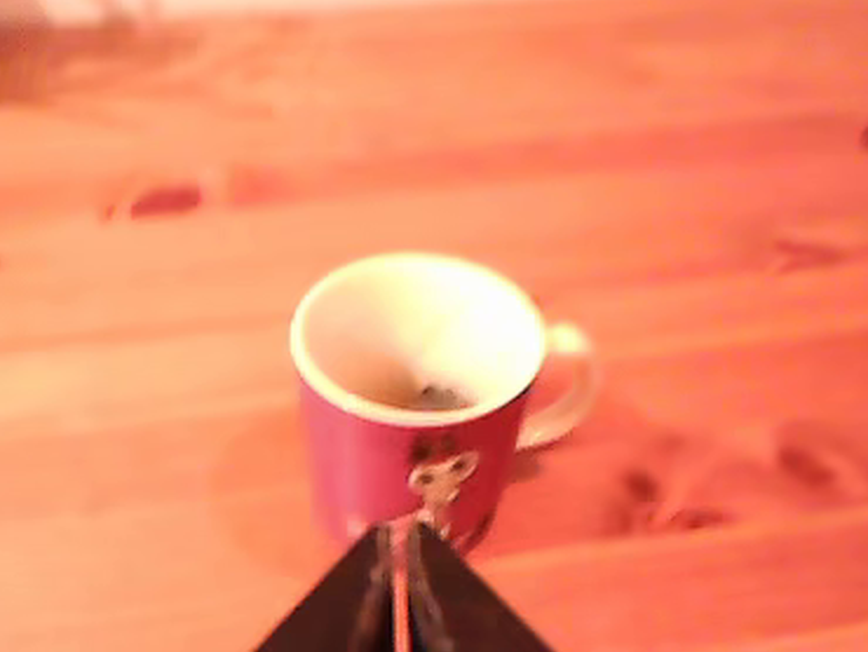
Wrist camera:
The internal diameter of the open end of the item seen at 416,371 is 7.6 cm.
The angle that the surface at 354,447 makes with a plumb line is 5 degrees.
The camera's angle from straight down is 49 degrees.
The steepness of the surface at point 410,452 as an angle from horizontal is 86 degrees.
